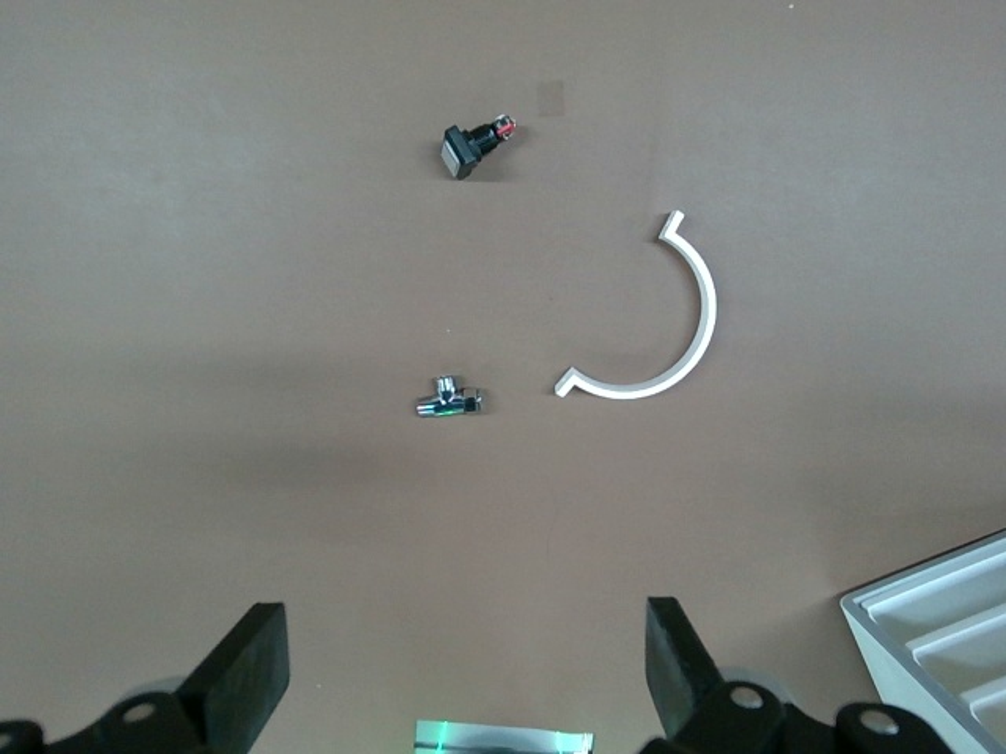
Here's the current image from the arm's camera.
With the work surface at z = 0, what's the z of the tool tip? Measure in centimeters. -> 42.1 cm
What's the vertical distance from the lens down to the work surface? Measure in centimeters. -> 56.9 cm
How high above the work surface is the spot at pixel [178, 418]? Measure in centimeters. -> 0.0 cm
